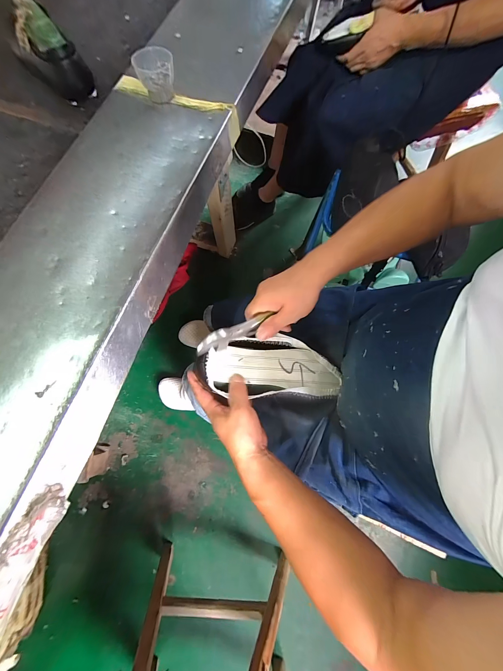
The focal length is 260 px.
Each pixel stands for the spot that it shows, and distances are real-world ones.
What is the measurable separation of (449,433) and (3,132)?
2.742ft

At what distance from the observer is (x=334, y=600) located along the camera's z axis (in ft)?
0.829

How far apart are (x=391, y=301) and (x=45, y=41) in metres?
0.742

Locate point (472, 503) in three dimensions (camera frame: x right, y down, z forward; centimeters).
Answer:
(17.0, 12.9, 19.8)

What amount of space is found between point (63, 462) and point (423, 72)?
111.7 cm

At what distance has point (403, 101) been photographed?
0.678 meters

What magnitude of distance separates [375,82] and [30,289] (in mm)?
954

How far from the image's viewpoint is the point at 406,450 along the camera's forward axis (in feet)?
0.950

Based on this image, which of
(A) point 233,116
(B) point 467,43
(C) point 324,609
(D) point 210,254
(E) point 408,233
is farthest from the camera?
(D) point 210,254

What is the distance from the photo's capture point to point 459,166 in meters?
0.300

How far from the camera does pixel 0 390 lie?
1.062ft

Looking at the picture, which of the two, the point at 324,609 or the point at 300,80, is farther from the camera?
the point at 300,80

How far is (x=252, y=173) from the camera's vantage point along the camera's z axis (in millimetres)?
1285

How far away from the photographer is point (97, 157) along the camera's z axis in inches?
16.59

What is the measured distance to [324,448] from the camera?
1.326ft

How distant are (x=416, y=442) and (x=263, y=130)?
1.389 meters

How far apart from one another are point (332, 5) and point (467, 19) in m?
1.732

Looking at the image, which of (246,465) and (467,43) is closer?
(246,465)

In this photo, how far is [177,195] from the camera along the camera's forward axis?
1.309 ft

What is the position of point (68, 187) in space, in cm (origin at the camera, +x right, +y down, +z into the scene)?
(-28.5, -23.0, 40.2)

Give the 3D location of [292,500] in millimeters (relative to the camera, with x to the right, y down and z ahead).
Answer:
(49, 197, 309)

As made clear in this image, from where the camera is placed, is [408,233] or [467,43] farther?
[467,43]

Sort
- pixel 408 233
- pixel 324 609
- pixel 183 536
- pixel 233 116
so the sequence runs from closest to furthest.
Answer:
1. pixel 324 609
2. pixel 408 233
3. pixel 233 116
4. pixel 183 536
